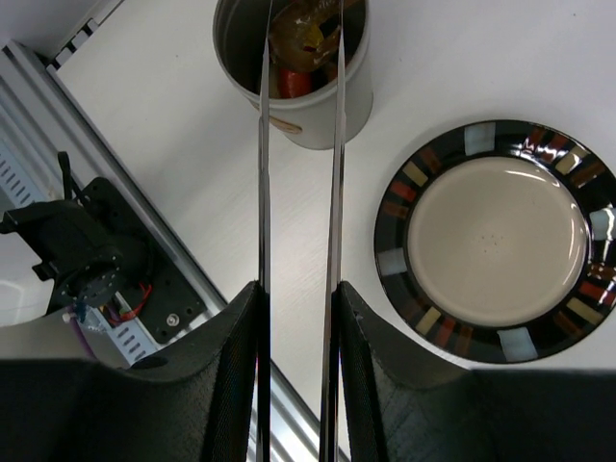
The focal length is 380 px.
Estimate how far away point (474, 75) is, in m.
0.365
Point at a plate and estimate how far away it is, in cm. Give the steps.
Position in the image: (404, 261)
Endpoints: (495, 121), (495, 362)
Span in the image = 362 − 121 = 241 px
Actual span ≈ 21.9 cm
Depth = focal length × actual span ÷ span in the image = 380 × 21.9 ÷ 241 = 34.5 cm
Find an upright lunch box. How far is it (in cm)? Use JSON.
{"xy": [326, 112], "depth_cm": 27.5}
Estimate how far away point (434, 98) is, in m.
0.372
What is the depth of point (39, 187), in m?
0.450
